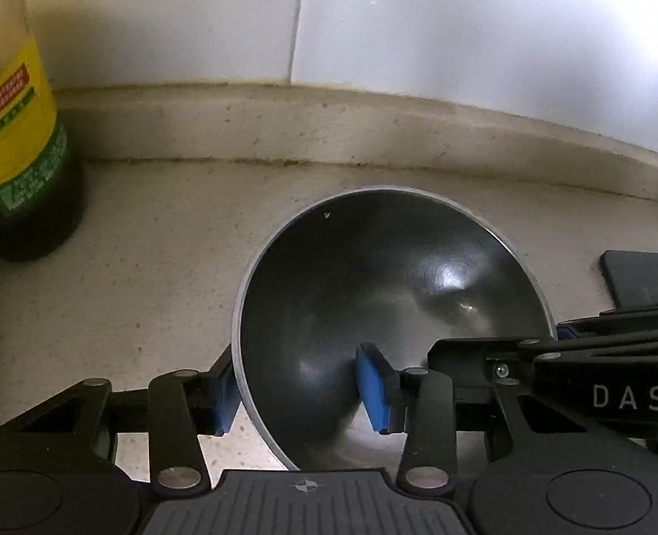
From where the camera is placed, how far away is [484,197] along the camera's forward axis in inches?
9.61

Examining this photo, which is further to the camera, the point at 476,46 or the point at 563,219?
the point at 563,219

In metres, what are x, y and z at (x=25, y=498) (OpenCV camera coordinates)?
(-0.047, 0.038, 0.045)

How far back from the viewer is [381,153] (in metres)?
0.230

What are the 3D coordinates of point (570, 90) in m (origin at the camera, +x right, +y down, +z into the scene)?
(0.153, -0.108, 0.212)

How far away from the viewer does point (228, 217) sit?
0.202 meters

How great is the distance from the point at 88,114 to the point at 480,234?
0.196 m

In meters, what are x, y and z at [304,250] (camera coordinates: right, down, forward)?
(-0.009, -0.006, 0.152)

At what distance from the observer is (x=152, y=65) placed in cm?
17.5

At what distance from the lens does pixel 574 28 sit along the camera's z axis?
172 millimetres

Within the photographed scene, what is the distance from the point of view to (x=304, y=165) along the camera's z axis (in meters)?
0.228

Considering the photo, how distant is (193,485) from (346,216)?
116 mm

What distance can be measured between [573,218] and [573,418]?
224 mm

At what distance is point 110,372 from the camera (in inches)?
6.01

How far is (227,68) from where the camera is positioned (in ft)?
0.609

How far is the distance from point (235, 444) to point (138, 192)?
13.5cm

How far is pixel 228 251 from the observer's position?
7.57 inches

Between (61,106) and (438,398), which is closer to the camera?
(438,398)

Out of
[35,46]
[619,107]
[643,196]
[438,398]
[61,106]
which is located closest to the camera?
[438,398]

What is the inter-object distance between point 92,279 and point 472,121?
21.6cm

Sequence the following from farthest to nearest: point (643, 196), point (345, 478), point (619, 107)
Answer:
1. point (643, 196)
2. point (619, 107)
3. point (345, 478)

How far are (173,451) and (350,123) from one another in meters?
0.186

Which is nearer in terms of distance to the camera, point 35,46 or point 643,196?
point 35,46
